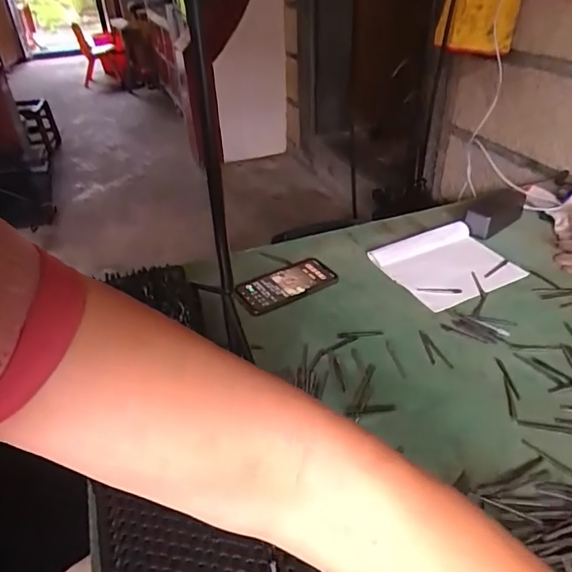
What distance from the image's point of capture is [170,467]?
19.9 cm

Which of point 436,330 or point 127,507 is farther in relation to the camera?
point 436,330

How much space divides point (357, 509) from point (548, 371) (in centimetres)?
48.4

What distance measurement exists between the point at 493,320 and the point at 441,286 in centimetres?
9.8

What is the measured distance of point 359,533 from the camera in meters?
0.226

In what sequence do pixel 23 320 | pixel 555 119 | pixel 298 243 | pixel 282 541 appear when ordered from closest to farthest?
pixel 23 320 → pixel 282 541 → pixel 298 243 → pixel 555 119

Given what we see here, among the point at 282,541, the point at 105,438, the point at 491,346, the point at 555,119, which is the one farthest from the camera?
the point at 555,119

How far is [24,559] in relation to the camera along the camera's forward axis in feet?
1.718

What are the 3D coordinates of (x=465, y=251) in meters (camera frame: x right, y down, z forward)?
(0.310, -0.059, 0.823)

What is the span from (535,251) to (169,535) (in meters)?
0.746

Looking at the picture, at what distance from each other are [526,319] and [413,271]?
18.6cm

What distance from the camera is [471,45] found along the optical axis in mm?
1112

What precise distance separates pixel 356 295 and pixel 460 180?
835 mm

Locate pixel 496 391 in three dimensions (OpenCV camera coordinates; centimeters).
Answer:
(25.8, 12.9, 58.3)

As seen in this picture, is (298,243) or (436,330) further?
(298,243)

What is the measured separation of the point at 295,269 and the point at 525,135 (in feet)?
2.492

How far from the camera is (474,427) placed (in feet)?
1.787

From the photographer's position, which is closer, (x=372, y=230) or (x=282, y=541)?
(x=282, y=541)

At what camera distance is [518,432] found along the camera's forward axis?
536 millimetres

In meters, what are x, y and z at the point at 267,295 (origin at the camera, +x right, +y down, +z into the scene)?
(-0.030, 0.015, 0.755)

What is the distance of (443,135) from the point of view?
4.797 feet

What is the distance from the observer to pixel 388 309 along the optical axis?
716 mm

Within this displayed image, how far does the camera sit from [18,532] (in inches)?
20.83
